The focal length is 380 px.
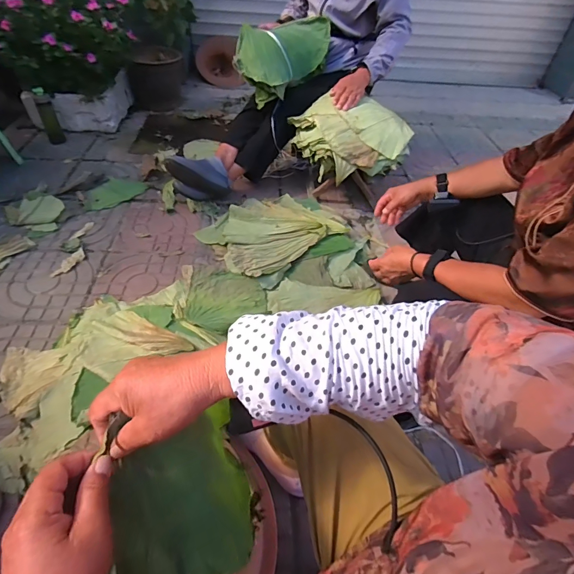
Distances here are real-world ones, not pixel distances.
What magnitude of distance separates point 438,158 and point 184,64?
1.630 metres

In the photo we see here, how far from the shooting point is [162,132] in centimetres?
198.6

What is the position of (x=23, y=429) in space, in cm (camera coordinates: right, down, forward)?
(-61.1, 32.9, 86.6)

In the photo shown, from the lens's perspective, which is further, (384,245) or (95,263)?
(384,245)

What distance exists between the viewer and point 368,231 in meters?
1.538

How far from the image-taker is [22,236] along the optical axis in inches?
52.85

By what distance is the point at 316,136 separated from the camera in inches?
53.73

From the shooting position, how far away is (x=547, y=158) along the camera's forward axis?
0.746 meters

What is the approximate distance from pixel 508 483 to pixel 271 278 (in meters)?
1.051

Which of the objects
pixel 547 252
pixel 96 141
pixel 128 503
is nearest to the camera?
pixel 128 503

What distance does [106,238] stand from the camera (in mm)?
1370

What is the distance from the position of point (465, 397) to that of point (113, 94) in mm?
2218

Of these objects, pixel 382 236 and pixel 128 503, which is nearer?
pixel 128 503

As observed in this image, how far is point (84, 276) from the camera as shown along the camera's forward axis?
48.68 inches

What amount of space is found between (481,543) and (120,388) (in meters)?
0.310

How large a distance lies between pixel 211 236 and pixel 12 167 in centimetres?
103.1

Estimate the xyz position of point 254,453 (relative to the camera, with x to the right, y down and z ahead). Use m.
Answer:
(-0.074, 0.371, 0.862)

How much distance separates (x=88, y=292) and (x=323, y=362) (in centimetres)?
109.1

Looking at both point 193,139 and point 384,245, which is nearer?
point 384,245

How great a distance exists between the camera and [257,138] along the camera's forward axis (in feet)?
4.913

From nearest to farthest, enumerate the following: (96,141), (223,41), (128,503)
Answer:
(128,503)
(96,141)
(223,41)

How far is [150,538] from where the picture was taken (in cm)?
39.9

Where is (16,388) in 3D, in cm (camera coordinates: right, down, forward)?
(-68.9, 25.6, 94.6)
